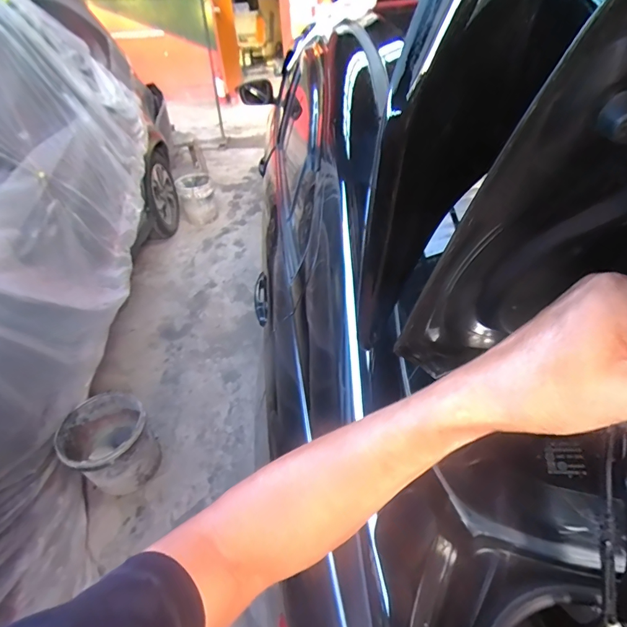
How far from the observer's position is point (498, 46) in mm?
209

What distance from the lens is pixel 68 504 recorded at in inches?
51.17

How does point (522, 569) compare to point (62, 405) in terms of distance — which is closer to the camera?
point (522, 569)

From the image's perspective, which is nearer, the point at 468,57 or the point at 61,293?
the point at 468,57

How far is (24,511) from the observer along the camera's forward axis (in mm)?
1154

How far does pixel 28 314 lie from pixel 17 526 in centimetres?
61.6

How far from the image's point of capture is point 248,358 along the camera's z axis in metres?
2.052

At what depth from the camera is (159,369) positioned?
1.887m

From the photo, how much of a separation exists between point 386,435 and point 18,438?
1.374 meters

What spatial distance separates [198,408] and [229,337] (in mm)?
456

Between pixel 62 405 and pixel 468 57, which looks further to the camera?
pixel 62 405

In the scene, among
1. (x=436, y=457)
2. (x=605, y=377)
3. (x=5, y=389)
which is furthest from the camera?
(x=5, y=389)

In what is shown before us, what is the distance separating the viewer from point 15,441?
117.7 centimetres

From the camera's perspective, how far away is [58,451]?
4.243 ft

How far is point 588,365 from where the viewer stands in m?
0.191

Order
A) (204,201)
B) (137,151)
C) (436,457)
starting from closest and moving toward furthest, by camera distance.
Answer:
(436,457) < (137,151) < (204,201)

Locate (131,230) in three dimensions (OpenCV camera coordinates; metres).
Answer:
(-0.937, -0.425, 1.980)

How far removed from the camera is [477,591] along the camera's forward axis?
38.3 cm

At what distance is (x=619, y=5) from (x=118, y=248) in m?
2.042

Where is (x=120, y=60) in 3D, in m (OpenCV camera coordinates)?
(-1.144, -1.500, 2.287)

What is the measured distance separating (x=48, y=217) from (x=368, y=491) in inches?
64.50

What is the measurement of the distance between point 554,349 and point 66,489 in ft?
5.224

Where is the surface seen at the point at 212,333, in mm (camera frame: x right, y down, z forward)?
(-551, 106, 2098)
